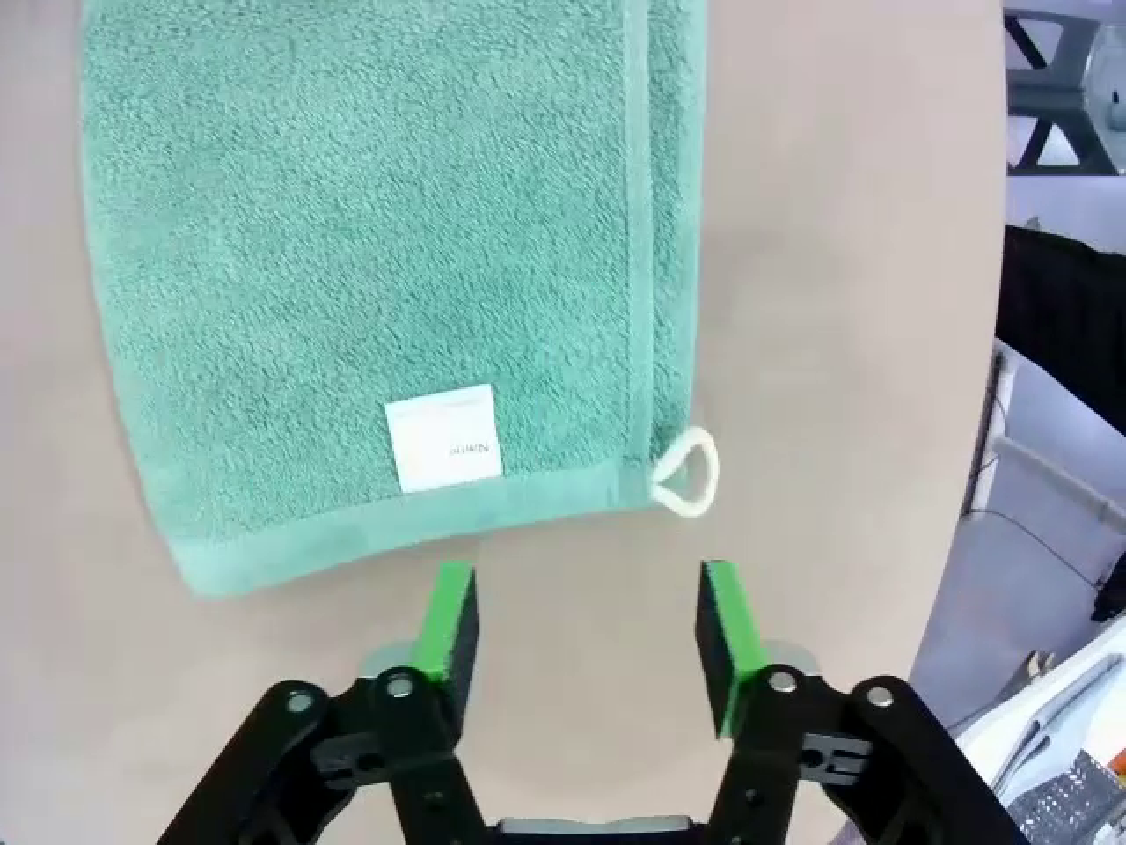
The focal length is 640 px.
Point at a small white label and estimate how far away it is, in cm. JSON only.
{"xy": [444, 432], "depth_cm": 19.6}
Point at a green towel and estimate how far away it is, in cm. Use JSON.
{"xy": [373, 203], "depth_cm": 16.6}
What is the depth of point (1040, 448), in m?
1.580
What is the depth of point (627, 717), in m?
0.274
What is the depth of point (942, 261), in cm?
22.2
